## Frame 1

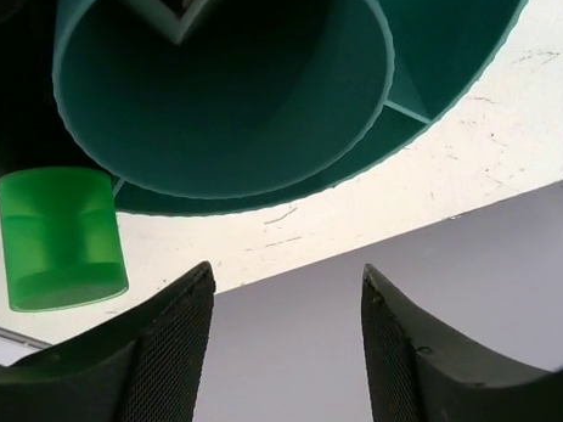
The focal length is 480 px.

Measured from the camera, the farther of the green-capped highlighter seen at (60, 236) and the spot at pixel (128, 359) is the green-capped highlighter seen at (60, 236).
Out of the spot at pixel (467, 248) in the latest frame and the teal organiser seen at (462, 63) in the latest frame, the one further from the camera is the spot at pixel (467, 248) in the latest frame.
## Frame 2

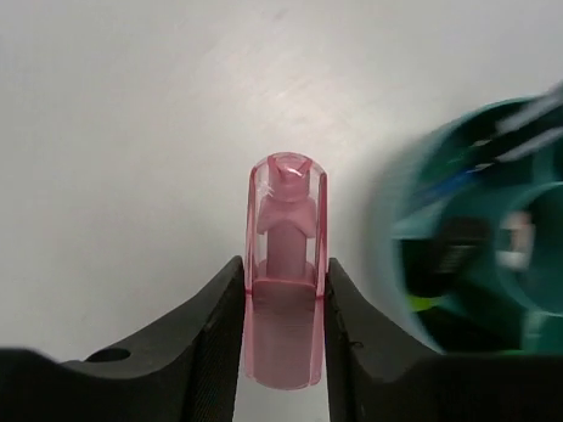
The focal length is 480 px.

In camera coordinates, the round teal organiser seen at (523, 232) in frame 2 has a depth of 243 millimetres.
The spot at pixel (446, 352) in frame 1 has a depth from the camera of 78 millimetres.
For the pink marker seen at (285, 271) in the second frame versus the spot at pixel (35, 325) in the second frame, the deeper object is the spot at pixel (35, 325) in the second frame.
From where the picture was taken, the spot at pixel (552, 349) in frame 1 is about 389 millimetres away.
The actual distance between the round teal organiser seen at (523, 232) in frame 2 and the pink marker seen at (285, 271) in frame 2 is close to 161 millimetres.
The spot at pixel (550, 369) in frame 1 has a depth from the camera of 384 millimetres.
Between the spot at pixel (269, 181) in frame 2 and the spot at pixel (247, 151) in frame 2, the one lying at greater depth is the spot at pixel (247, 151) in frame 2.
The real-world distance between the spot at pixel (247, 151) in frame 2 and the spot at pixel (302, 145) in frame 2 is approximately 37 millimetres.
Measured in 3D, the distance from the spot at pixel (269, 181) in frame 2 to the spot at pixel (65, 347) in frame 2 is 255 millimetres.
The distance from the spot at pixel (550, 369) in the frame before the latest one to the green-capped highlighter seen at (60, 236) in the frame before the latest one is 405 millimetres.
